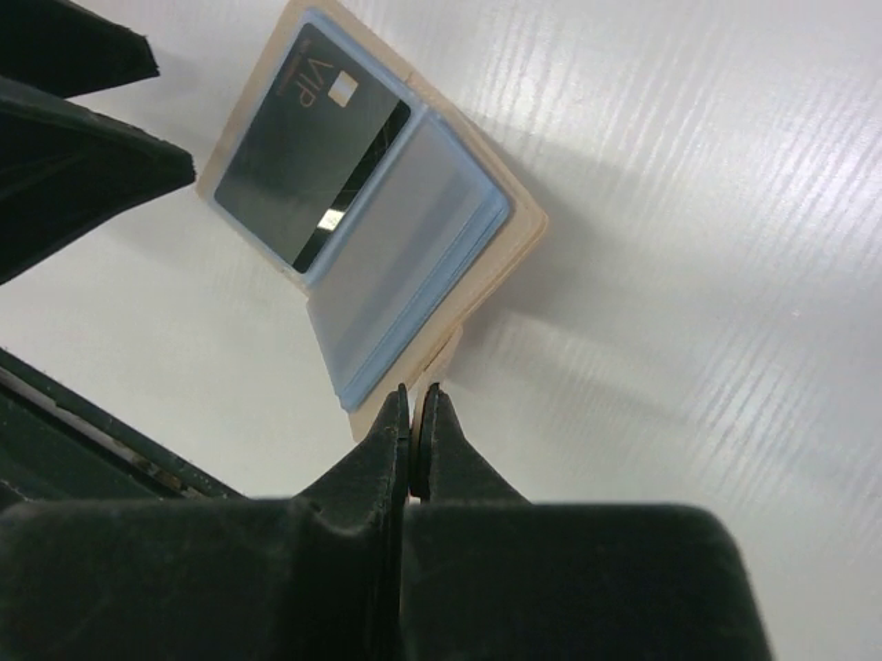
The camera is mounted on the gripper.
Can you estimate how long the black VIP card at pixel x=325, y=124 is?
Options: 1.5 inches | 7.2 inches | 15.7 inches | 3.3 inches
3.3 inches
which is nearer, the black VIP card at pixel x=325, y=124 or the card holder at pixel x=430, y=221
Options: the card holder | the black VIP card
the card holder
